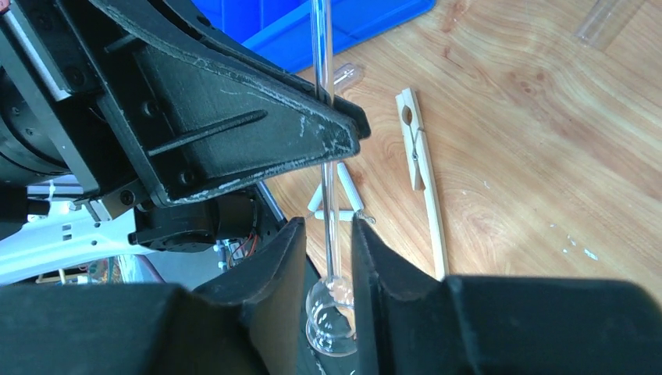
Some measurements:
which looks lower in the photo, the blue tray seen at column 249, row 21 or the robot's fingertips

The robot's fingertips

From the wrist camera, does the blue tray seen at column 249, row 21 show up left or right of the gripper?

Left

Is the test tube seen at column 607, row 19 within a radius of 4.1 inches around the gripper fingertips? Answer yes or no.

No

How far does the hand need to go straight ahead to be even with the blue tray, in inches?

Around 14.7 inches

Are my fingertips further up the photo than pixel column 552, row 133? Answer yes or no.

No

